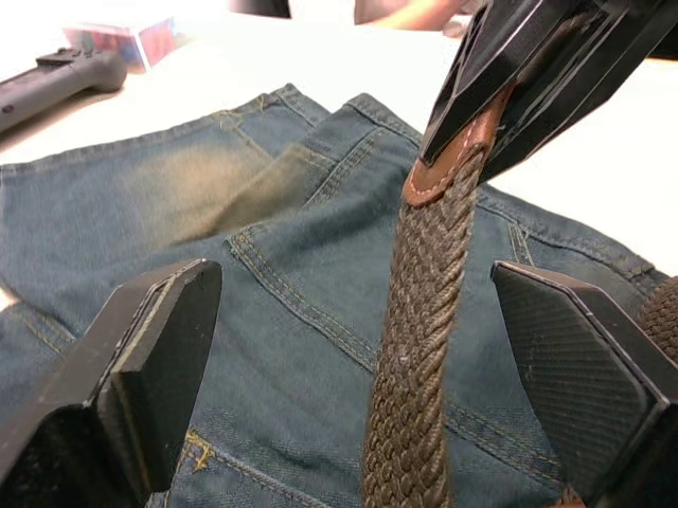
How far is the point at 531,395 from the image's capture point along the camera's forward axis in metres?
0.09

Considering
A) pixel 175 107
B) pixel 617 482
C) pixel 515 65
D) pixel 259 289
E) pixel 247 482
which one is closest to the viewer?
pixel 617 482

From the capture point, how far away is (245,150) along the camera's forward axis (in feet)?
1.12

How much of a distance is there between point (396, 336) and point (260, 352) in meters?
0.11

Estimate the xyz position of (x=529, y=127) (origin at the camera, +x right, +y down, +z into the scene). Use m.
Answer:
(0.052, -0.034, 0.112)

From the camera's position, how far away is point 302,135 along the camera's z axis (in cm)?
35.0

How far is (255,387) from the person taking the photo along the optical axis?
193mm

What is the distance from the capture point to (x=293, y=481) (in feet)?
0.54

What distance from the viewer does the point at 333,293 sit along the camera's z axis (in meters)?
0.23

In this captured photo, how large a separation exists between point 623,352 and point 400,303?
58mm

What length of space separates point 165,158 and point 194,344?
1.006 ft

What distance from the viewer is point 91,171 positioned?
0.34 m

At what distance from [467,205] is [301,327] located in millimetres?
133

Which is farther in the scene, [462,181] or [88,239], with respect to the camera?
[88,239]

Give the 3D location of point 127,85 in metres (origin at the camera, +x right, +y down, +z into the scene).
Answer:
(-0.240, -0.194, 0.476)

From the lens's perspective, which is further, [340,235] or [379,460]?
[340,235]

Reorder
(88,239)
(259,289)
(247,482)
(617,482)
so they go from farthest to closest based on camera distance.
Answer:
(88,239), (259,289), (247,482), (617,482)

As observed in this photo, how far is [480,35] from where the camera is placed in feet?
0.36

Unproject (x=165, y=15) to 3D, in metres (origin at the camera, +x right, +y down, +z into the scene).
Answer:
(-0.205, -0.288, 0.498)

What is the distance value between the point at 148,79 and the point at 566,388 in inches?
21.10

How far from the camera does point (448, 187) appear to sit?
11.1cm

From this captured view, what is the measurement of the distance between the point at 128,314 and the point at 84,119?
1.440ft
